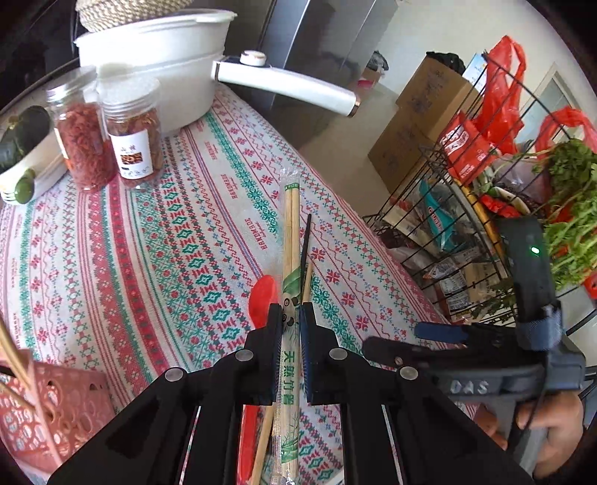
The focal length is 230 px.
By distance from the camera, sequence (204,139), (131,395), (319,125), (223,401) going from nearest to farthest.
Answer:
(223,401) → (131,395) → (204,139) → (319,125)

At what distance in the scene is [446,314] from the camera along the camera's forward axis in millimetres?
311

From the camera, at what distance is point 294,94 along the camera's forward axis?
0.27 meters

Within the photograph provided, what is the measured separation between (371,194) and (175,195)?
838 millimetres

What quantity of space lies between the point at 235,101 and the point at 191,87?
15.5 cm

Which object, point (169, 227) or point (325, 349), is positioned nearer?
point (325, 349)

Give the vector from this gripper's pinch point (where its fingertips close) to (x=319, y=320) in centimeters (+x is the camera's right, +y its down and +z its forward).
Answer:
(2.7, 3.1, 8.1)

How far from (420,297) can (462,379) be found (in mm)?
187

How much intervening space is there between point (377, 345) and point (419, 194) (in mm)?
328

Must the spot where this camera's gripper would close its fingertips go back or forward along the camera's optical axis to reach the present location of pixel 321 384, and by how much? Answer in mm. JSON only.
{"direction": "back", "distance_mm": 65}

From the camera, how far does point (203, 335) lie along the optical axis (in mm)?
176

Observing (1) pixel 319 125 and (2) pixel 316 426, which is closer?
(2) pixel 316 426

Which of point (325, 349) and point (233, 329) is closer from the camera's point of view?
point (325, 349)

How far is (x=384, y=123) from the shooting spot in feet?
4.72

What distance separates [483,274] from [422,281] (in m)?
0.12

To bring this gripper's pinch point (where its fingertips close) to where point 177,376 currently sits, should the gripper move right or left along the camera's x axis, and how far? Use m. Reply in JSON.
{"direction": "left", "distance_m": 0.038}

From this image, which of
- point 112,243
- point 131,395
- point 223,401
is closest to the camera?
point 223,401

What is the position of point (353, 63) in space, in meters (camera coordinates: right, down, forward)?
(0.256, -0.780, 0.686)

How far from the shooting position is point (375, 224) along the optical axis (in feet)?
1.41

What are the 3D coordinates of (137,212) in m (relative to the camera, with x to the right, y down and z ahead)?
(-0.168, -0.043, 0.207)

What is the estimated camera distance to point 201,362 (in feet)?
0.54

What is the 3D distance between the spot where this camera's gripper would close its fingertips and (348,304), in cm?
11.5

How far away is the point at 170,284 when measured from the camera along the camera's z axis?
18.7 centimetres

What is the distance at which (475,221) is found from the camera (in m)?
0.24

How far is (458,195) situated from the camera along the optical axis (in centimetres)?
25.4

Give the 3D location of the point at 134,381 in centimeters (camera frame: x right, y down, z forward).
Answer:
(-13.0, 10.8, 13.4)

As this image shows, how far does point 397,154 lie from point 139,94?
968 millimetres
